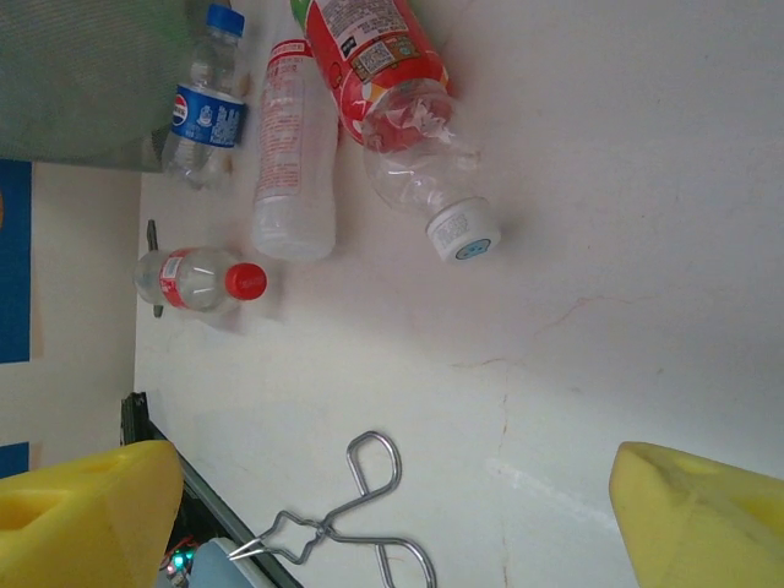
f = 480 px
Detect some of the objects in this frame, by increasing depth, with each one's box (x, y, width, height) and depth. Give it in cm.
1. white plastic bottle: [363, 78, 138, 183], 22.4 cm
2. white plastic bottle: [252, 11, 86, 251], 29.7 cm
3. small bottle red cap: [225, 263, 42, 38], 37.6 cm
4. green mesh basket: [0, 0, 209, 169], 40.0 cm
5. plastic bottle blue cap: [207, 4, 38, 33], 40.6 cm
6. white plastic bottle: [134, 247, 133, 67], 41.2 cm
7. white plastic bottle: [162, 4, 83, 185], 41.8 cm

